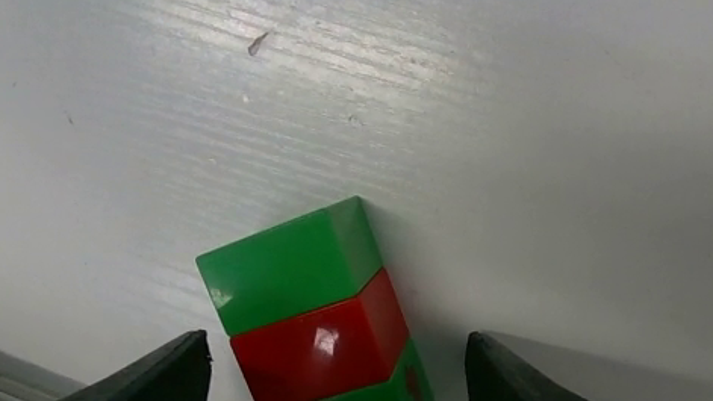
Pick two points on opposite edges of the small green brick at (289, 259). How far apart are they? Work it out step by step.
Physical size ≈ 1.9 cm
Edge pixels: (276, 225), (308, 310)
Apparent size = √((308 − 276)² + (310 − 225)²) = 91 px
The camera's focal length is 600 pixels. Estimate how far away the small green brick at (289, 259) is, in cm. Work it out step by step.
Depth = focal length × physical size ÷ apparent size = 600 × 1.9 ÷ 91 = 12.5 cm
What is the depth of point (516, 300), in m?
0.146
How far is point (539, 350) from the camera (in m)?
0.148
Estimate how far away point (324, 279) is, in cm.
12.2
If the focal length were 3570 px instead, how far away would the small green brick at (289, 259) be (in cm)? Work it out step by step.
Depth = focal length × physical size ÷ apparent size = 3570 × 1.9 ÷ 91 = 74.5 cm
